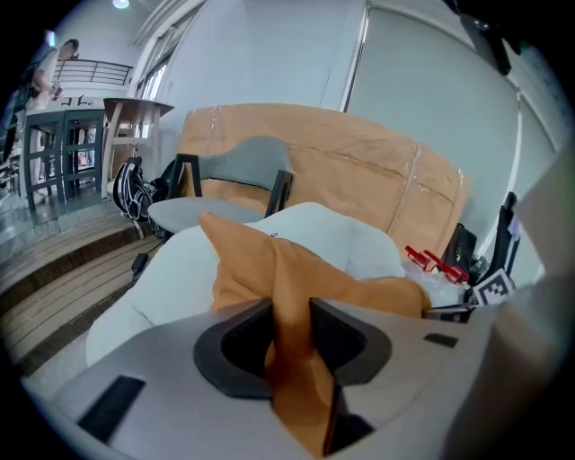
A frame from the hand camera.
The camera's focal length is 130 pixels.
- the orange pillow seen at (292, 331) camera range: 0.09 meters
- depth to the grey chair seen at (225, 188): 0.81 meters
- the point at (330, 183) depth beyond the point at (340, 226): 0.32 meters
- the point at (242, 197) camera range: 0.79 meters
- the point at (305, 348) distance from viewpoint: 0.08 meters
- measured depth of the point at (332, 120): 0.53 meters
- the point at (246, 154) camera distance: 0.62 meters
